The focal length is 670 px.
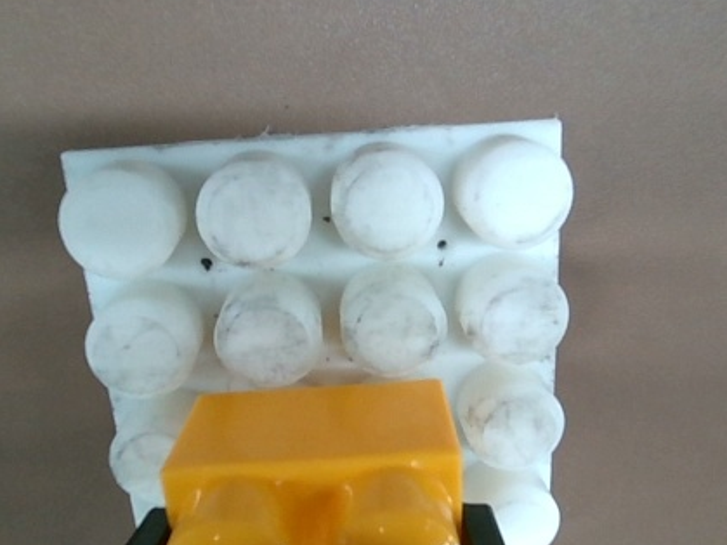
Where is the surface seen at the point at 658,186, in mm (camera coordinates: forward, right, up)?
(185, 81, 24)

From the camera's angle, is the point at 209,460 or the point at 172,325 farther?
the point at 172,325

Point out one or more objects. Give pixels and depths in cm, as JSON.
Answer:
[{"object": "yellow block", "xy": [313, 512], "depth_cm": 14.0}]

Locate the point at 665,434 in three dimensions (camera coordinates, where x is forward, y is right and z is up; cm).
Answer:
(21.1, 9.6, -5.1)

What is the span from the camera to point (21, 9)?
0.522 feet

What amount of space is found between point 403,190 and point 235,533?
8.0 cm

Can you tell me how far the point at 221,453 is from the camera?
0.466ft

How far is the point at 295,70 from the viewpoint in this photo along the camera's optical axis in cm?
16.8

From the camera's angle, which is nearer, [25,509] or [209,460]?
[209,460]

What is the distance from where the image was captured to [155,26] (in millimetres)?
163

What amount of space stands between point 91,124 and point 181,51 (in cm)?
3.0

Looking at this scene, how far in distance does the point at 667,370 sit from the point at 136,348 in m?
0.154

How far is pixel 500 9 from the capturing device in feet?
0.548

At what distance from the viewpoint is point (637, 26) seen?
0.171 m

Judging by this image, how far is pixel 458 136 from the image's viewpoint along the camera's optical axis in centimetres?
16.8

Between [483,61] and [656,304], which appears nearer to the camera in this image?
[483,61]

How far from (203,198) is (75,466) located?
102mm

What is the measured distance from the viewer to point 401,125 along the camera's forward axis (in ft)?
0.572
